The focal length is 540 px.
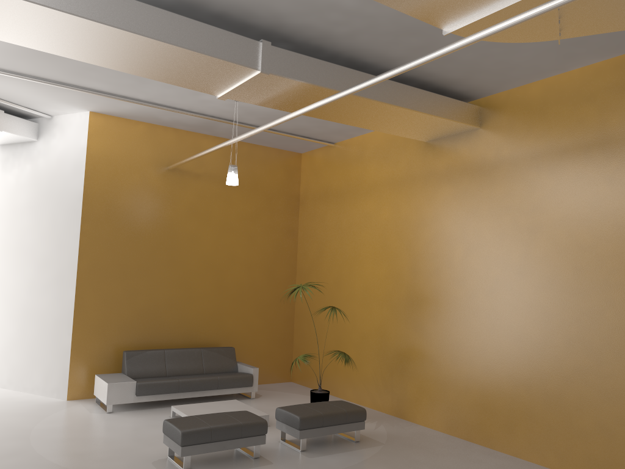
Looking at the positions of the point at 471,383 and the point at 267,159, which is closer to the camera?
the point at 471,383

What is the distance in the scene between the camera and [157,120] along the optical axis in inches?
353

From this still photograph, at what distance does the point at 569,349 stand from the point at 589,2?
3654 millimetres

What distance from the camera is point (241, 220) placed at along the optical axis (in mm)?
10027

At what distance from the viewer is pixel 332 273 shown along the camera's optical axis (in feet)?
31.8

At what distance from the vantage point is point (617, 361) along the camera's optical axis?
18.2 ft

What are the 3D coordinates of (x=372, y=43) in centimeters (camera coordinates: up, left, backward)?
(202, -63, -573)

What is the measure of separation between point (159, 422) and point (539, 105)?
20.7 feet

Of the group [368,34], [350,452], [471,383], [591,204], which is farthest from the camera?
[471,383]

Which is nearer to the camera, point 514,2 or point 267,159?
point 514,2

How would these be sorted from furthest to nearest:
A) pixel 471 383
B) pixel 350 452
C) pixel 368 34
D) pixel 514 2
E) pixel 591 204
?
pixel 471 383
pixel 350 452
pixel 591 204
pixel 368 34
pixel 514 2

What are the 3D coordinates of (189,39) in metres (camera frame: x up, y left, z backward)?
(1.77, 1.12, -4.93)

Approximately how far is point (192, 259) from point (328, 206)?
262 cm

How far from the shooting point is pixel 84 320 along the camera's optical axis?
841cm

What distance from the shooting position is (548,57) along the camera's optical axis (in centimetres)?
590

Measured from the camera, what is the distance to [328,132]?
9.22 m

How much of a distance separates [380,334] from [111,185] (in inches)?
194

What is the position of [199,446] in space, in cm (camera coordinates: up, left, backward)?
(-218, 116, -556)

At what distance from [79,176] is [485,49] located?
629 cm

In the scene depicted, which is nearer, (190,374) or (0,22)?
(0,22)

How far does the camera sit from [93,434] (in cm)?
658

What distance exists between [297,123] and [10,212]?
16.7ft

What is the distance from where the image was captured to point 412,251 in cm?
807
